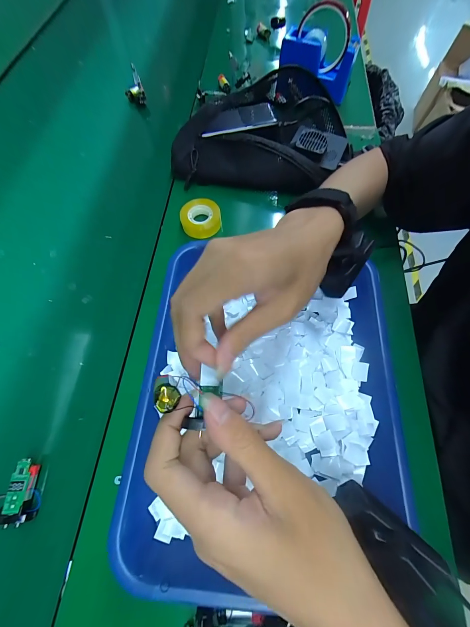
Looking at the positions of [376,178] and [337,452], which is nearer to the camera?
[337,452]

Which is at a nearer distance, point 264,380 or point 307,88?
point 264,380

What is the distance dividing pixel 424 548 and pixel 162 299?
304 mm

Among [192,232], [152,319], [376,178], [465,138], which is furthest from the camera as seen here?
[152,319]

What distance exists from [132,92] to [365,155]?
466 millimetres

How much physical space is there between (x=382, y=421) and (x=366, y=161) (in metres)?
0.28

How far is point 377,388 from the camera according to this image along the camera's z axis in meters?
0.26

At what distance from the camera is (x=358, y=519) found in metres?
0.16

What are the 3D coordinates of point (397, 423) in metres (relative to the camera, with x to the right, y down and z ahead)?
(0.155, 0.105, 0.236)

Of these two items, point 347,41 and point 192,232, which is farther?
point 347,41

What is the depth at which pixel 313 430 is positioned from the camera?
258 mm

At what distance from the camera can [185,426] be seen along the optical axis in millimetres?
145

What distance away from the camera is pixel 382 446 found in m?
0.24

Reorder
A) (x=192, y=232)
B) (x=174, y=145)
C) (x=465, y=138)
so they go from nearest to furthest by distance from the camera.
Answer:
1. (x=465, y=138)
2. (x=192, y=232)
3. (x=174, y=145)

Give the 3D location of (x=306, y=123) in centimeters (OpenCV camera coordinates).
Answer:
(11.8, -31.1, 41.1)

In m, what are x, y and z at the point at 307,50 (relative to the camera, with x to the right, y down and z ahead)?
(0.132, -0.481, 0.460)

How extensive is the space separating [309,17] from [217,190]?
1.089ft

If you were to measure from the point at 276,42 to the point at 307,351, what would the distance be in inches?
29.80

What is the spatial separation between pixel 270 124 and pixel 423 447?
487mm

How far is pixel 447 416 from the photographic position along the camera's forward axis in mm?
274

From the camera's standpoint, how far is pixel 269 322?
0.544ft

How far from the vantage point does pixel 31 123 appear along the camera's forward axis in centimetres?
47.3

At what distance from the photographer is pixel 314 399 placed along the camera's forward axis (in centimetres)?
26.4
